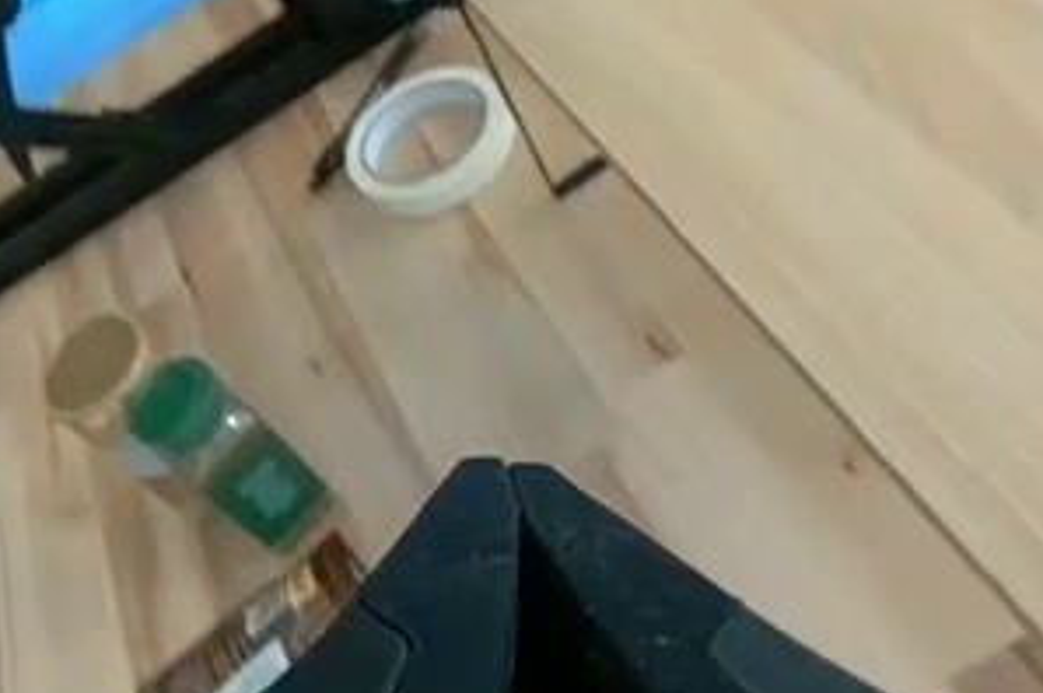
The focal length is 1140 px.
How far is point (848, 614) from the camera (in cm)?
43.0
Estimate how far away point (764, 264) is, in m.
0.358
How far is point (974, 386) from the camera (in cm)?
30.6
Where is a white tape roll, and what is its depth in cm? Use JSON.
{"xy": [432, 92], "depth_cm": 69.6}
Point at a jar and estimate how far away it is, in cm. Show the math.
Pixel: (197, 428)
Opposite edges: (194, 485), (259, 421)
Size in the image = √((259 − 194)² + (485 − 421)²) = 91 px
Physical size ≈ 4.0 cm
Distance = focal length × physical size / size in the image = 1140 × 4.0 / 91 = 50.1 cm
